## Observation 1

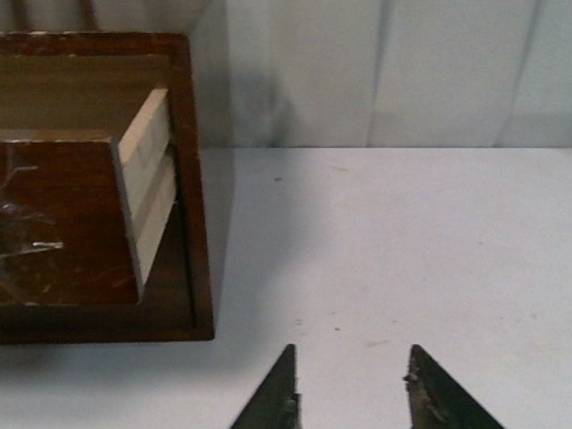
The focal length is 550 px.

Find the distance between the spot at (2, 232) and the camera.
~22.0 centimetres
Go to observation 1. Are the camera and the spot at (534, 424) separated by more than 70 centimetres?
no
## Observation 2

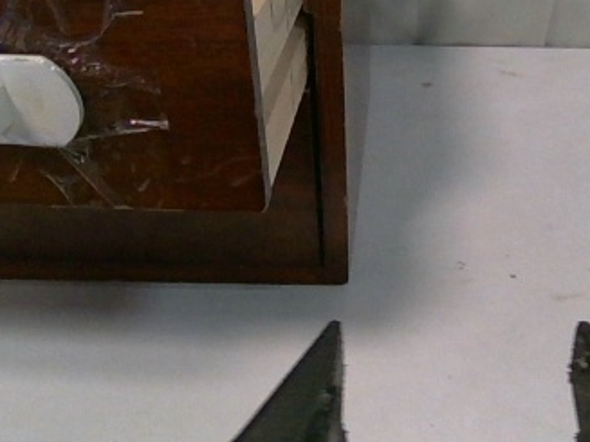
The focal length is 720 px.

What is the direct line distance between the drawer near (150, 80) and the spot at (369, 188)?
~27.2 centimetres
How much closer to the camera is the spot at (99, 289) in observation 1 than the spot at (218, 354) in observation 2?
11.9 centimetres
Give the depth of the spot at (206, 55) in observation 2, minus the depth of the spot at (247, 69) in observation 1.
-42.6 centimetres
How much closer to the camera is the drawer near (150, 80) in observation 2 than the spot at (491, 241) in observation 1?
30.1 centimetres
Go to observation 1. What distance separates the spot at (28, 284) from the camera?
~23.5 centimetres
